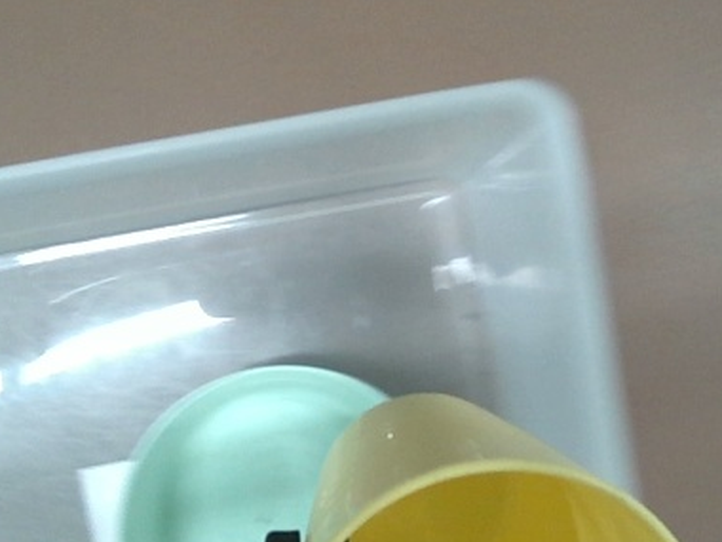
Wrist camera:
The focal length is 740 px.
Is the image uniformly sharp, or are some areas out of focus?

The image is somewhat soft overall, with noticeable blur along parts of the scene.

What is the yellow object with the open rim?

A yellow cup

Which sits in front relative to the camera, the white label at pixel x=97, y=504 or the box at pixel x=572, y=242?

The box

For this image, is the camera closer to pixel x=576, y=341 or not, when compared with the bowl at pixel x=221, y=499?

Yes

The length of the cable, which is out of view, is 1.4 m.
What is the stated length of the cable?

The stated length of the cable is 1.4 m.

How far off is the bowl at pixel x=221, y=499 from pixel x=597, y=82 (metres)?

~0.241 m

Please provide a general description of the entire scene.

A translucent, pale plastic container rests on a brown surface, with bright reflections on its base. A round, pale green dish-like object lies inside it beside a small piece of white material. A yellow cup is in the foreground at the bottom of the view.

